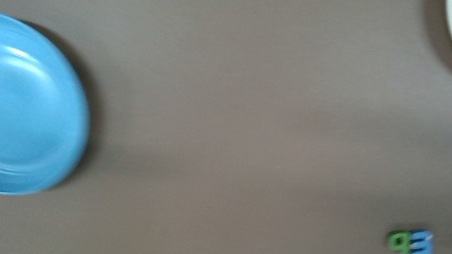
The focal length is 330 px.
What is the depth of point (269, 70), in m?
0.37
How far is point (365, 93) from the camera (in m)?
0.38
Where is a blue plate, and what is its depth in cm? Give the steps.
Position in the image: (29, 103)
Endpoints: (30, 27), (30, 192)
Size in pixels = 192 - 27 = 165 px
Real size ≈ 18.1 cm
Distance from the camera = focal length · real size / size in pixels = 330 · 18.1 / 165 = 36.2 cm
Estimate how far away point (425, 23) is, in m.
0.36
